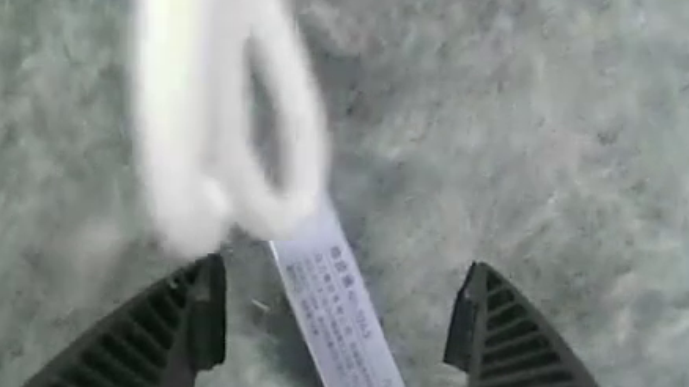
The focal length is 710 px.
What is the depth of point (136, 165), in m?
0.161
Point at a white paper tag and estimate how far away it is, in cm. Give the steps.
Pixel: (353, 375)
Endpoints: (312, 357), (380, 330)
Apparent span = √((380 - 312)² + (357 - 330)²) = 73 px
Physical span ≈ 1.6 cm
Depth = focal length · physical span / apparent span = 710 · 1.6 / 73 = 15.6 cm
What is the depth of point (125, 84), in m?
0.163
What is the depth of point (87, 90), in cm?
16.3
